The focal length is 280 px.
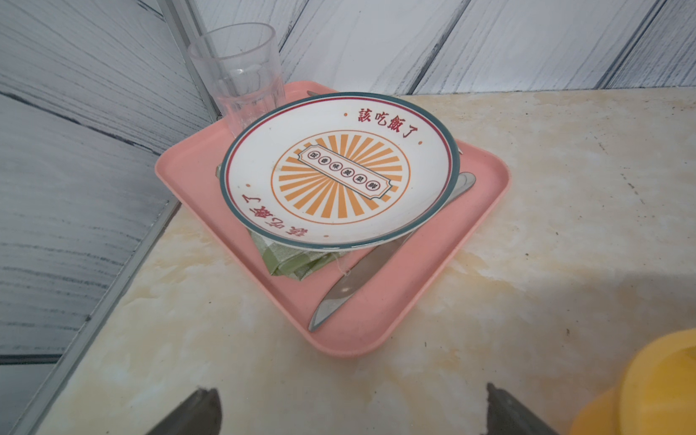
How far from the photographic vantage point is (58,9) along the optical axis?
9.25 inches

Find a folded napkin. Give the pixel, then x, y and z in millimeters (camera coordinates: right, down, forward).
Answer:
(290, 261), at (-39, 28, 187)

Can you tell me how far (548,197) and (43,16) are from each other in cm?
43.5

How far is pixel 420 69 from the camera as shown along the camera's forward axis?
37.8 centimetres

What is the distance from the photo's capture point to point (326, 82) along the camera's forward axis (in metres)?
0.395

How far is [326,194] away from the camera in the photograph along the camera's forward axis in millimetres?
232

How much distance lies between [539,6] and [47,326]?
558mm

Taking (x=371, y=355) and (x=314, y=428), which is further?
(x=371, y=355)

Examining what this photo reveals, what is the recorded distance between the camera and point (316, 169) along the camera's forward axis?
252mm

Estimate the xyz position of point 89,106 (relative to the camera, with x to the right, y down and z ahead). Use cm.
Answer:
(-24.1, -9.6, 25.8)

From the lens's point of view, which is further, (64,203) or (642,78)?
(642,78)

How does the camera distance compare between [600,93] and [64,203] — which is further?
[600,93]

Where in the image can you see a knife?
(346, 285)

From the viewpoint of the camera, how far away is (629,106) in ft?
1.063

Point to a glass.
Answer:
(240,75)

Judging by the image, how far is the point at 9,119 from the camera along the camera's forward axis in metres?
0.203

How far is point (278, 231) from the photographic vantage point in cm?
18.9

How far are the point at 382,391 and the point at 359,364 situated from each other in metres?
0.019

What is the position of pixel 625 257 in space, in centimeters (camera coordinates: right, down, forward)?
(19.5, 2.6, 20.5)

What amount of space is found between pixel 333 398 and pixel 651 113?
41.5 centimetres
